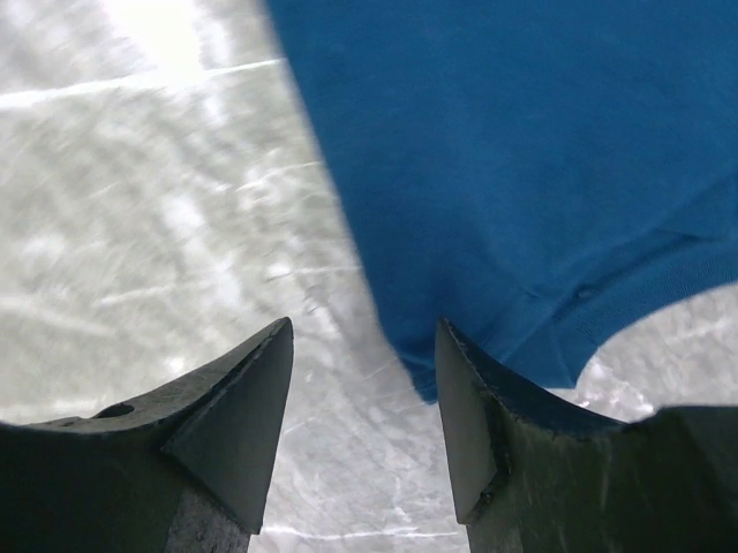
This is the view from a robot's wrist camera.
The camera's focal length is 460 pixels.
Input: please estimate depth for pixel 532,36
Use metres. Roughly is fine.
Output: 0.14 m from the camera.
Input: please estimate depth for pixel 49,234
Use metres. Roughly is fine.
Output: 0.17 m from the camera.
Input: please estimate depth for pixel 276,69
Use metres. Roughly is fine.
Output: 0.15 m from the camera.
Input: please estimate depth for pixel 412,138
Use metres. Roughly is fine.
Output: 0.15 m from the camera.
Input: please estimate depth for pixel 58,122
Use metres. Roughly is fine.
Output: 0.15 m from the camera.
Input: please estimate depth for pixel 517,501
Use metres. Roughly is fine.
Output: 0.06 m from the camera.
